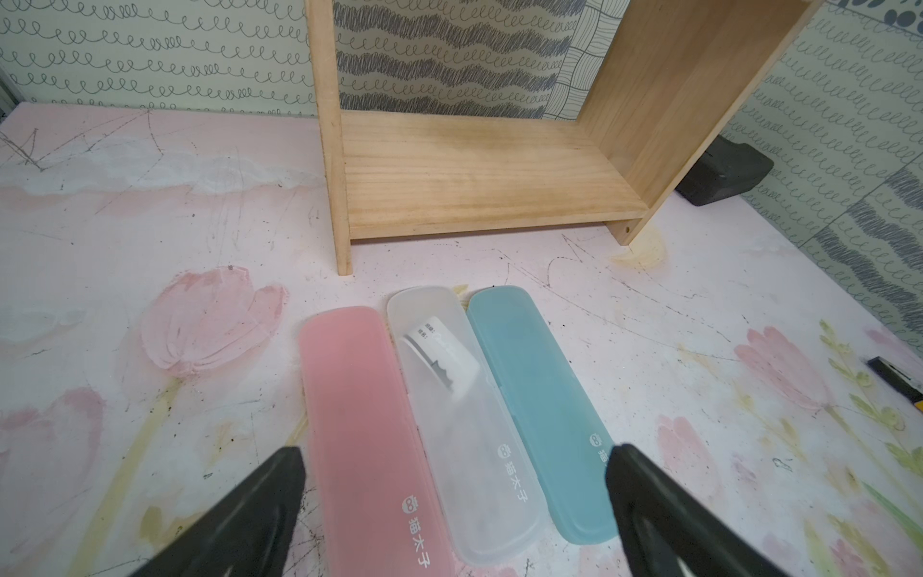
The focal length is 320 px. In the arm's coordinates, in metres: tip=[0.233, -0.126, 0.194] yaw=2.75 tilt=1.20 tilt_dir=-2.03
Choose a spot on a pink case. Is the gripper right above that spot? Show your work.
Pink case: at (380, 506)
Going straight down, the gripper lands at: (414, 533)
Offset right in the picture ≈ -0.025 m
Offset up in the picture ≈ 0.013 m
Picture right, in the arm's axes = (cos(yaw), sin(yaw)) = (cos(2.75), sin(2.75)) = (-0.924, 0.382)
Picture up, in the arm's axes = (-sin(yaw), cos(yaw)) = (-0.382, -0.924)
Move = offset right × picture right + offset up × picture up = -0.025 × (-0.924, 0.382) + 0.013 × (-0.382, -0.924) = (0.018, -0.022) m
Target = tip + move = (0.233, -0.126) + (0.018, -0.022) = (0.251, -0.148) m
Distance to move = √(0.018² + (-0.022)²) = 0.028 m
Lined up (within 0.02 m)? 0.028 ≥ 0.02, so no
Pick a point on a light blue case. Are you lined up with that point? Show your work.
Light blue case: at (559, 423)
Going straight down, the gripper lands at: (414, 533)
Offset right in the picture ≈ 0.117 m
Offset up in the picture ≈ 0.071 m
Picture right, in the arm's axes = (cos(yaw), sin(yaw)) = (cos(2.75), sin(2.75)) = (-0.924, 0.382)
Picture up, in the arm's axes = (-sin(yaw), cos(yaw)) = (-0.382, -0.924)
Move = offset right × picture right + offset up × picture up = 0.117 × (-0.924, 0.382) + 0.071 × (-0.382, -0.924) = (-0.135, -0.021) m
Target = tip + move = (0.233, -0.126) + (-0.135, -0.021) = (0.098, -0.147) m
Distance to move = √((-0.135)² + (-0.021)²) = 0.137 m
Lined up (within 0.02 m)? 0.137 ≥ 0.02, so no
